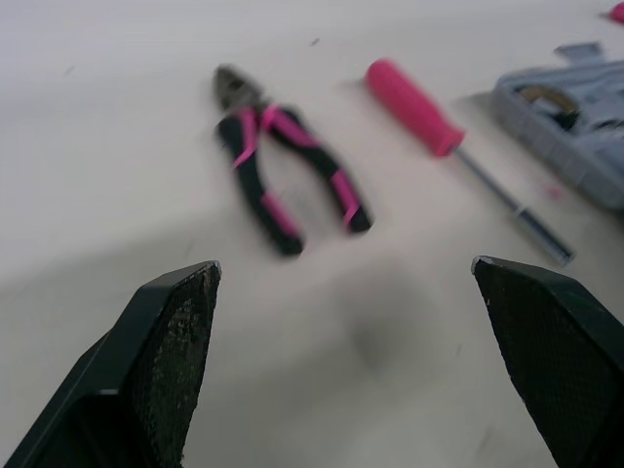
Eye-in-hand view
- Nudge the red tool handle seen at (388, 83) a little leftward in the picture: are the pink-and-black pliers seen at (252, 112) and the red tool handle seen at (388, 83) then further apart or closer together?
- Closer together
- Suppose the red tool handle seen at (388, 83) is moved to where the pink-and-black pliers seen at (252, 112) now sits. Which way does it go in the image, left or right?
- Left
